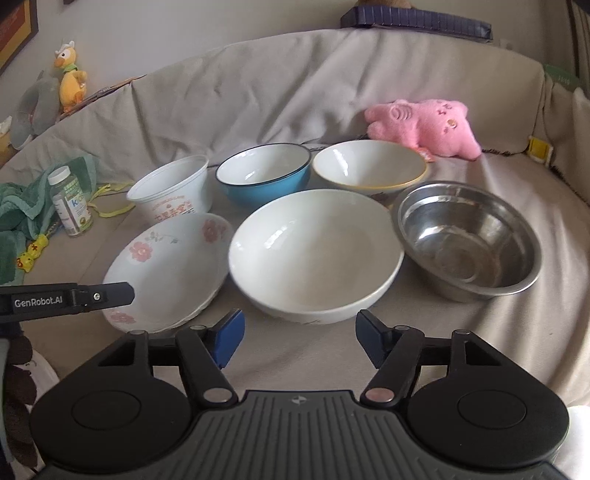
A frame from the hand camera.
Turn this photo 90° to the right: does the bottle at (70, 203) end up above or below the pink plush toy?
above
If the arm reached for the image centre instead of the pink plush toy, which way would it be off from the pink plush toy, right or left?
left
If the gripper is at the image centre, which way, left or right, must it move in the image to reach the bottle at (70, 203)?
left
